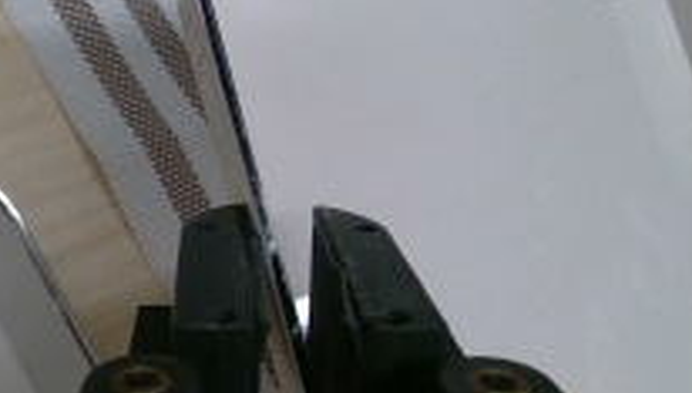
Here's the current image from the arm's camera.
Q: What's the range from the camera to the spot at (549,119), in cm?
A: 18.4 centimeters, roughly.
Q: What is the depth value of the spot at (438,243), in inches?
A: The depth is 6.2 inches.
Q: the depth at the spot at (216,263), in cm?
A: It's roughly 8.7 centimeters from the lens.
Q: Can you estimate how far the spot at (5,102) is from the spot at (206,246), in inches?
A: Somewhere around 4.6 inches.
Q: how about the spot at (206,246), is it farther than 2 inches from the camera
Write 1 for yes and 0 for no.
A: 1
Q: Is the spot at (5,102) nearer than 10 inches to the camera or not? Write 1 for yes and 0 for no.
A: 1
